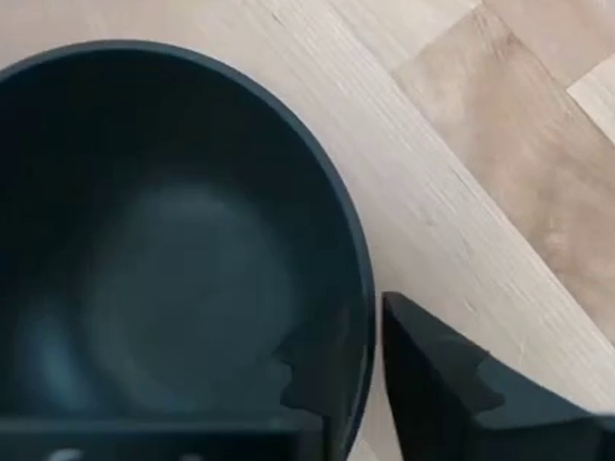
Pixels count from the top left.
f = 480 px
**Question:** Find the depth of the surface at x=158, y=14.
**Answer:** 0.213m.

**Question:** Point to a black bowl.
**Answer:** x=106, y=263

